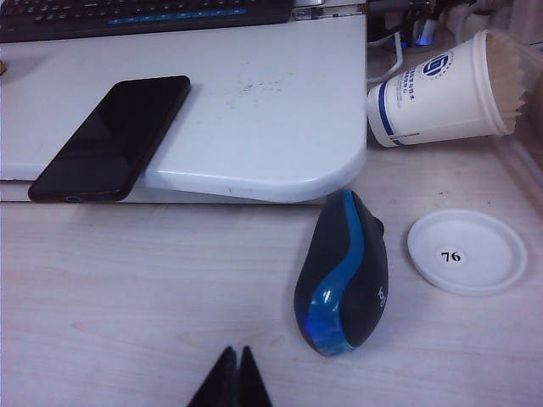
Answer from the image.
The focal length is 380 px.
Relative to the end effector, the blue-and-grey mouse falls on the right.
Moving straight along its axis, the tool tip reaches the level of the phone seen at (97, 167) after 180 mm.
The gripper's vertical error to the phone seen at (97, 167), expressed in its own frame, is 39 mm down.
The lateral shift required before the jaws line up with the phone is 120 mm left.
